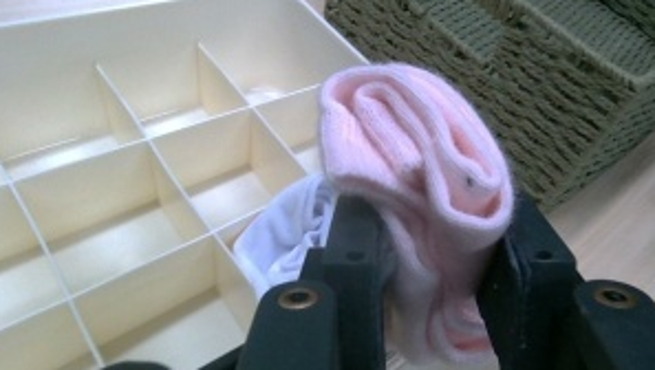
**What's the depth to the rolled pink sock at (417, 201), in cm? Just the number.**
8.6

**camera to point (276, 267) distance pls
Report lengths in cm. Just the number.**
20.7

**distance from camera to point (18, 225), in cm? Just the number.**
23.1

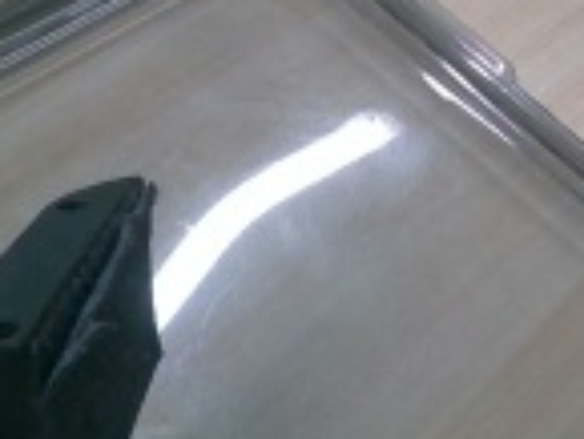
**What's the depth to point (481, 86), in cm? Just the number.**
19.0

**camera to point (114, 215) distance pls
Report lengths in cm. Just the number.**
9.0

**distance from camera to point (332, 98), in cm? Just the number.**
18.2

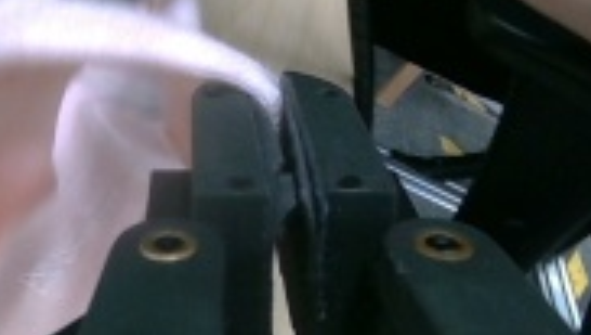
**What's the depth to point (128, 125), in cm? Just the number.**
23.7

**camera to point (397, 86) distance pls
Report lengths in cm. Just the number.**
160.2

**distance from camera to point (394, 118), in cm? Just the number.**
157.3

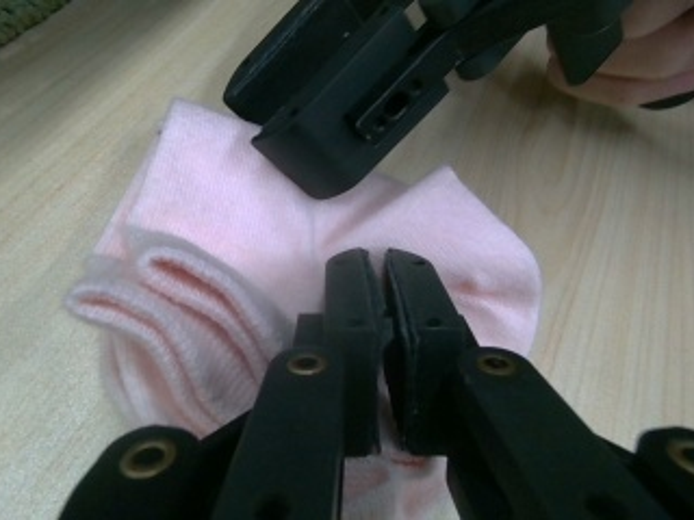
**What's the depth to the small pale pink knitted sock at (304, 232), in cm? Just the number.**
10.2

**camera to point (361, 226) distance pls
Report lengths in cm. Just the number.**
10.8

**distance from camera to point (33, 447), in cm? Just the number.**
8.3

